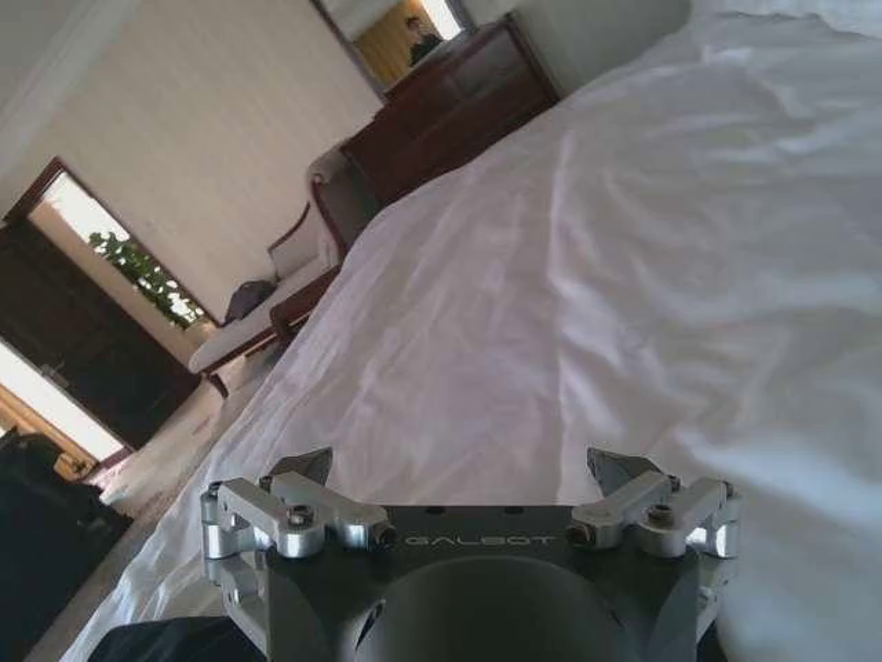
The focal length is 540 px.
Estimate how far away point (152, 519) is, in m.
2.90
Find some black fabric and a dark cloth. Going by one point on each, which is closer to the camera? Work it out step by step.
Black fabric: at (252, 293), depth ≈ 375.2 cm
Dark cloth: at (430, 42), depth ≈ 309.2 cm
Compare the depths: 309.2 < 375.2
Closer to the camera: dark cloth
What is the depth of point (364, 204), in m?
3.35
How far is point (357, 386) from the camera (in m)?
0.71
